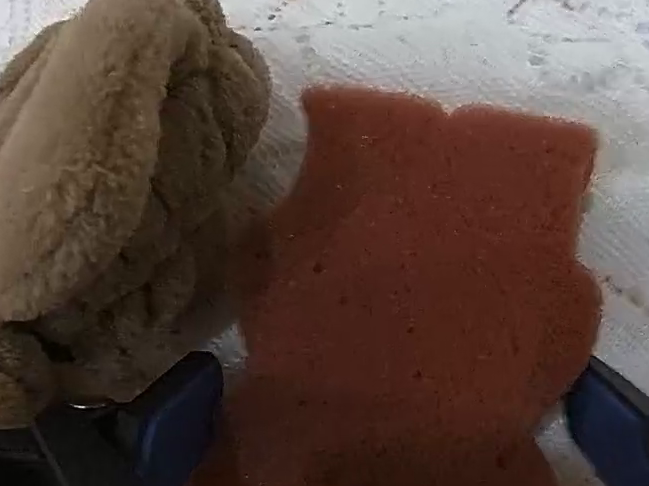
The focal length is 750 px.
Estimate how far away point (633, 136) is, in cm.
15.5
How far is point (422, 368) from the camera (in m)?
0.12
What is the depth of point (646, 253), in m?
0.15
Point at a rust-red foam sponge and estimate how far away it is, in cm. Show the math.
Location: (429, 285)
Edge pixels: (241, 329), (570, 385)
Apparent span = √((570 - 241)² + (385 - 329)²) = 334 px
Actual span ≈ 5.7 cm
Distance = focal length · actual span / apparent span = 750 · 5.7 / 334 = 12.8 cm
